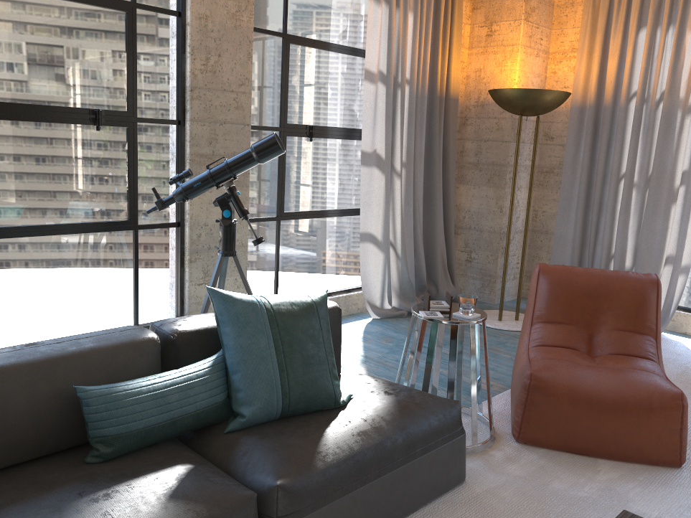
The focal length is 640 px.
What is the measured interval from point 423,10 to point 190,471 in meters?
4.12

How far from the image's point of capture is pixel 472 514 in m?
2.42

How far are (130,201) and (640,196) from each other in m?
3.82

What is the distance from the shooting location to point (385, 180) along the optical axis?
490cm

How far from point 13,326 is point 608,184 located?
4493mm

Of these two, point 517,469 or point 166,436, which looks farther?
point 517,469

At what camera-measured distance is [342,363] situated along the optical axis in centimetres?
402

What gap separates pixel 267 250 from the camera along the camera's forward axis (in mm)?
4532

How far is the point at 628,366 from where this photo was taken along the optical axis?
3.17 meters

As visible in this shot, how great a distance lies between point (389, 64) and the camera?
4.77 m

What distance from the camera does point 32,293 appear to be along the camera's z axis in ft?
11.2

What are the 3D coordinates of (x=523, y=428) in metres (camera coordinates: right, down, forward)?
(0.84, 0.80, 3.01)

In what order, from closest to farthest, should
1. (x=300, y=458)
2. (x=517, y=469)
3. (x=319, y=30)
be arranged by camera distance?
(x=300, y=458) < (x=517, y=469) < (x=319, y=30)

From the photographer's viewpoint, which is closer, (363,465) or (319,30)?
(363,465)

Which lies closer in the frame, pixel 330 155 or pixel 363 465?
pixel 363 465

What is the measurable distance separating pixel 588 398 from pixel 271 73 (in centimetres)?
285

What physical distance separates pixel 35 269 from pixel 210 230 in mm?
1061

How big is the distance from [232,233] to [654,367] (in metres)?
2.27

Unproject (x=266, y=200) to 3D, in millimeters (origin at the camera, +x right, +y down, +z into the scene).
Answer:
(-551, -408, 4451)

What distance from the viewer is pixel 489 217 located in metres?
5.70

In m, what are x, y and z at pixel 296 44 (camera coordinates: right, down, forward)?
(-0.34, -1.48, 4.40)

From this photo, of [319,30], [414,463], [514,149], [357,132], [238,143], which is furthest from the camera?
[514,149]

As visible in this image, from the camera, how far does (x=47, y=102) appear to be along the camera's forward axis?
332 centimetres
